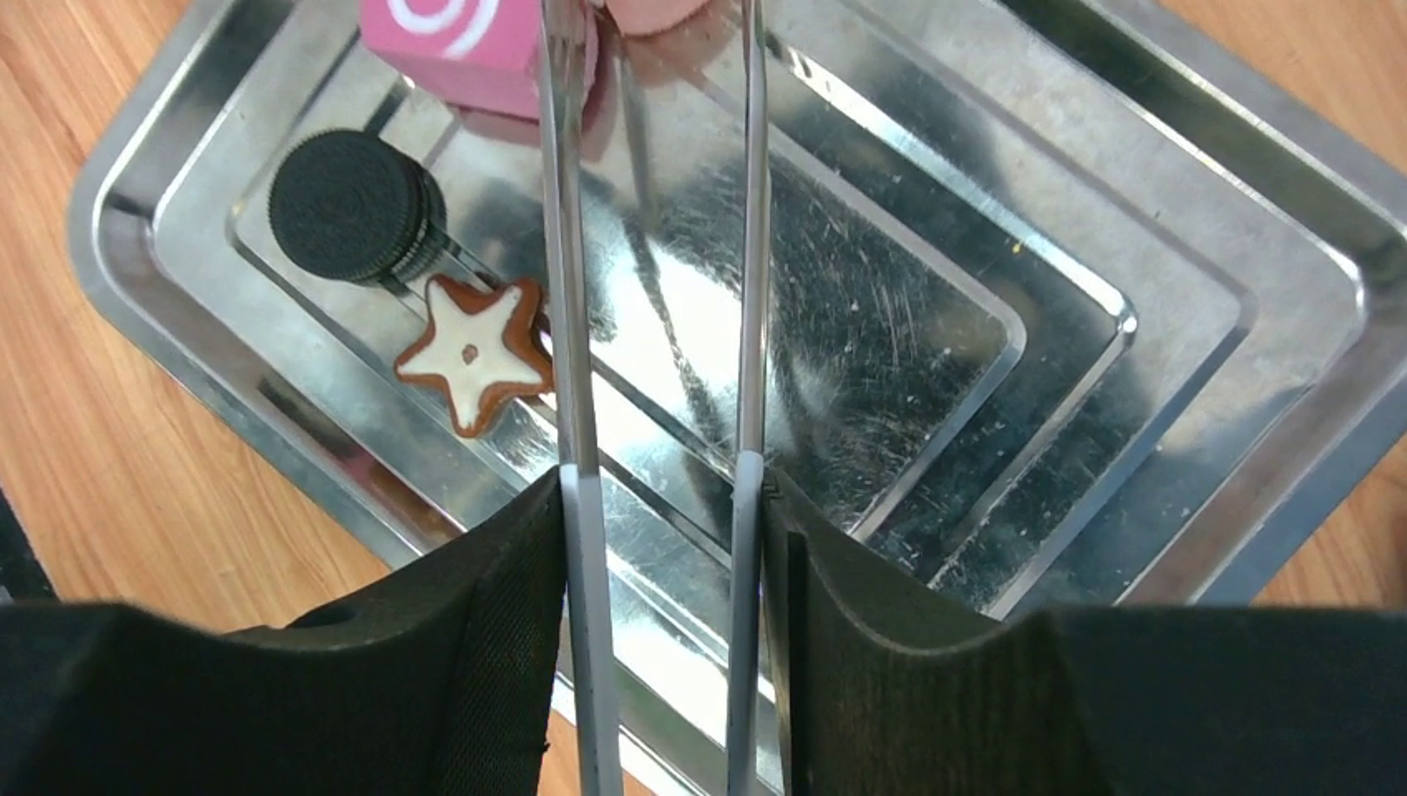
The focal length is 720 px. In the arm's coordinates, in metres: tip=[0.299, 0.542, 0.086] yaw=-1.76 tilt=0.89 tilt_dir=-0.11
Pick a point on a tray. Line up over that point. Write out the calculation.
Tray: at (1087, 405)
Spot straight below the gripper: (700, 462)
Offset right in the picture ≈ 0.111 m
Offset up in the picture ≈ 0.017 m
Picture right, in the arm's axes = (cos(yaw), sin(yaw)) = (cos(-1.76), sin(-1.76)) = (-0.188, -0.982)
Picture up, in the arm's axes = (-sin(yaw), cos(yaw)) = (0.982, -0.188)
Move = offset right × picture right + offset up × picture up = 0.111 × (-0.188, -0.982) + 0.017 × (0.982, -0.188) = (-0.004, -0.112) m
Goal = tip + move = (0.299, 0.542) + (-0.004, -0.112) = (0.295, 0.430) m
Distance to move = √((-0.004)² + (-0.112)²) = 0.112 m
Already lined up (within 0.02 m)? 0.112 ≥ 0.02, so no
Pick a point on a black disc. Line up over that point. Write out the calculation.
Black disc: at (354, 194)
Spot straight below the gripper: (700, 462)
Offset right in the picture ≈ -0.102 m
Offset up in the picture ≈ 0.079 m
Picture right, in the arm's axes = (cos(yaw), sin(yaw)) = (cos(-1.76), sin(-1.76)) = (-0.188, -0.982)
Picture up, in the arm's axes = (-sin(yaw), cos(yaw)) = (0.982, -0.188)
Move = offset right × picture right + offset up × picture up = -0.102 × (-0.188, -0.982) + 0.079 × (0.982, -0.188) = (0.097, 0.085) m
Goal = tip + move = (0.299, 0.542) + (0.097, 0.085) = (0.396, 0.627) m
Distance to move = √(0.097² + 0.085²) = 0.129 m
Already lined up (within 0.02 m)? 0.129 ≥ 0.02, so no
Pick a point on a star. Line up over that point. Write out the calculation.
Star: at (477, 357)
Spot straight below the gripper: (700, 462)
Offset right in the picture ≈ -0.064 m
Offset up in the picture ≈ 0.032 m
Picture right, in the arm's axes = (cos(yaw), sin(yaw)) = (cos(-1.76), sin(-1.76)) = (-0.188, -0.982)
Picture up, in the arm's axes = (-sin(yaw), cos(yaw)) = (0.982, -0.188)
Move = offset right × picture right + offset up × picture up = -0.064 × (-0.188, -0.982) + 0.032 × (0.982, -0.188) = (0.043, 0.057) m
Goal = tip + move = (0.299, 0.542) + (0.043, 0.057) = (0.342, 0.599) m
Distance to move = √(0.043² + 0.057²) = 0.071 m
Already lined up (within 0.02 m)? 0.071 ≥ 0.02, so no
